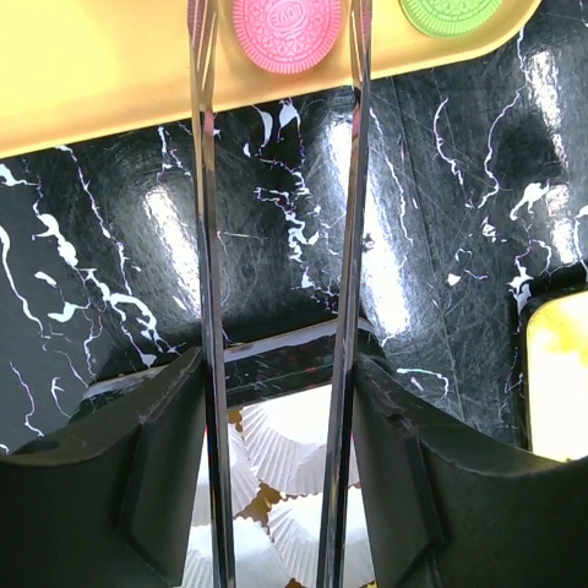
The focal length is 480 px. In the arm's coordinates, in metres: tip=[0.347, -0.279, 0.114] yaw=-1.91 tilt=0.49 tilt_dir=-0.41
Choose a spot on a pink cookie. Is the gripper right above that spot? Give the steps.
Pink cookie: pixel (286, 36)
Spot straight below the gripper: (274, 261)
Offset right in the image ≈ 0.004 m
Offset up in the image ≈ 0.101 m
Image right, in the arm's axes = (cos(yaw), sin(yaw)) = (cos(-1.91), sin(-1.91)) = (-0.333, -0.943)
Image up, in the arm's axes = (-sin(yaw), cos(yaw)) = (0.943, -0.333)
Move = offset right × image right + offset up × image up = 0.004 × (-0.333, -0.943) + 0.101 × (0.943, -0.333) = (0.094, -0.037) m
Goal = tip + move = (0.347, -0.279) + (0.094, -0.037) = (0.441, -0.316) m
Length of the move = √(0.094² + (-0.037)²) = 0.101 m
Lined up (within 0.02 m)? 0.101 ≥ 0.02, so no
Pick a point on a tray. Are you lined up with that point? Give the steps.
Tray: pixel (5, 79)
Spot straight below the gripper: (274, 261)
Offset right in the image ≈ -0.118 m
Offset up in the image ≈ 0.083 m
Image right, in the arm's axes = (cos(yaw), sin(yaw)) = (cos(-1.91), sin(-1.91)) = (-0.333, -0.943)
Image up, in the arm's axes = (-sin(yaw), cos(yaw)) = (0.943, -0.333)
Move = offset right × image right + offset up × image up = -0.118 × (-0.333, -0.943) + 0.083 × (0.943, -0.333) = (0.118, 0.084) m
Goal = tip + move = (0.347, -0.279) + (0.118, 0.084) = (0.465, -0.195) m
Length of the move = √(0.118² + 0.084²) = 0.145 m
Lined up (within 0.02 m)? 0.145 ≥ 0.02, so no
